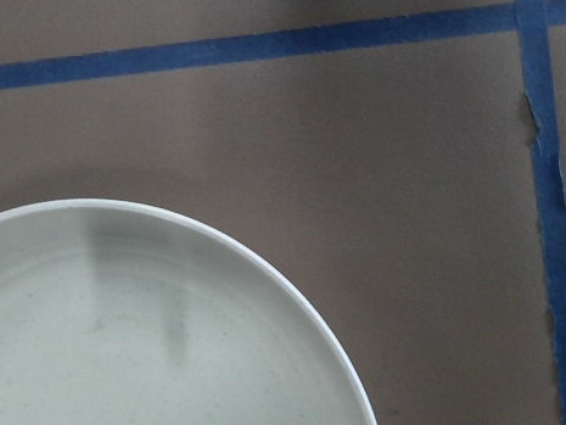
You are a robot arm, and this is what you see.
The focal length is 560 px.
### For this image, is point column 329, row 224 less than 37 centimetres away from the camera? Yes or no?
yes

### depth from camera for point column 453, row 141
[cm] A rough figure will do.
21

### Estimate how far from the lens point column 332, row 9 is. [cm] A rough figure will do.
21

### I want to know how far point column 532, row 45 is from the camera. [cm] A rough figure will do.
20

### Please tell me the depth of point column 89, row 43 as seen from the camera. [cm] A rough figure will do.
22

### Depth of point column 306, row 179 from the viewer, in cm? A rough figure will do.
21

